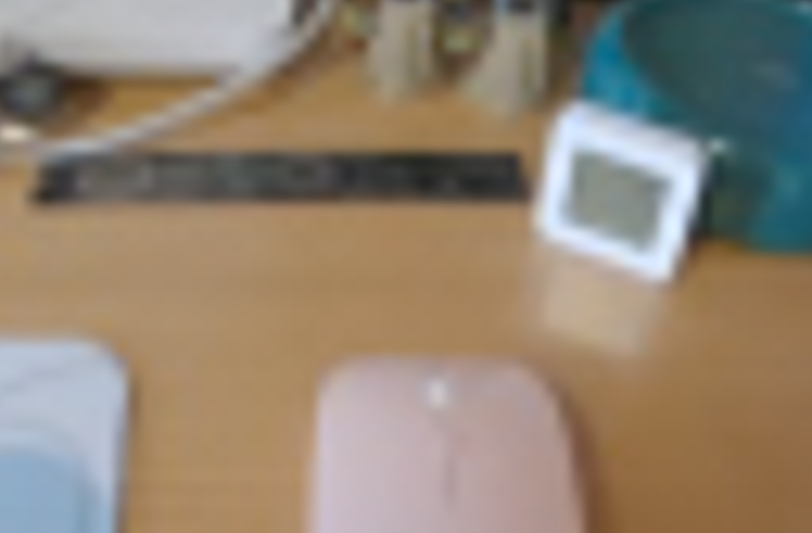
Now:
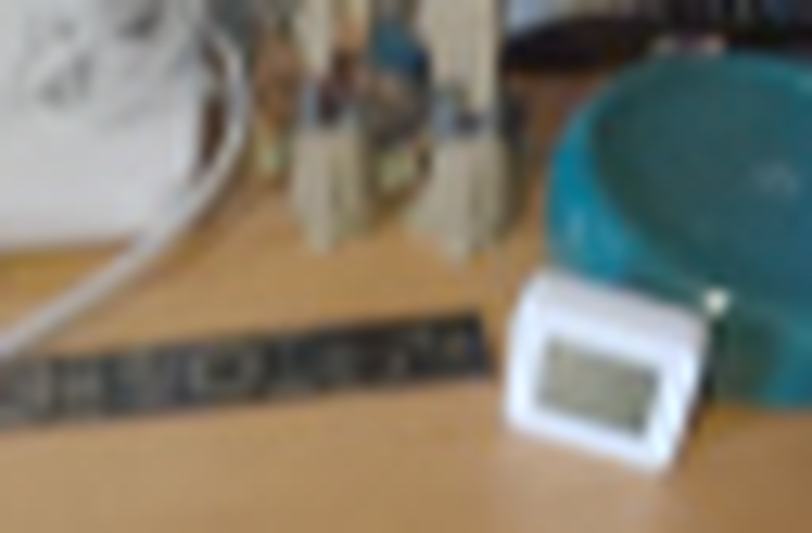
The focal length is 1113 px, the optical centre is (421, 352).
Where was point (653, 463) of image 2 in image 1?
[655, 274]
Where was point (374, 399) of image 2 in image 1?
[427, 205]
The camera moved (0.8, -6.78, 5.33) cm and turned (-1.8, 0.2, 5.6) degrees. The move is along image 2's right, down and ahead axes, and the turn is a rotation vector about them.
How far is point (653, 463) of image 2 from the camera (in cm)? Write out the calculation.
Match in image 1: (655, 274)
Lens distortion: small
Without the rotation = (655, 274) rotated by (1.8, -0.2, -5.6) degrees = (641, 217)
Parallax in y = 217 - 463 = -246 px
Pixels from centre = 217 - 352 = -135 px
Depth = (focal length × move down - pixels from centre × move ahead) / parallax = (1113 × (-6.78) - (-135) × 5.33) / (-246) = (-7546.14 - (-719.55)) / (-246) = -6826.59 / (-246) = 27.8 cm
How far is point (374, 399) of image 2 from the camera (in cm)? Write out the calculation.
Match in image 1: (427, 205)
Lens distortion: small
Without the rotation = (427, 205) rotated by (1.8, -0.2, -5.6) degrees = (407, 170)
Parallax in y = 170 - 399 = -229 px
Pixels from centre = 170 - 352 = -182 px
Depth = (focal length × move down - pixels from centre × move ahead) / parallax = (1113 × (-6.78) - (-182) × 5.33) / (-229) = (-7546.14 - (-970.06)) / (-229) = -6576.08 / (-229) = 28.7 cm
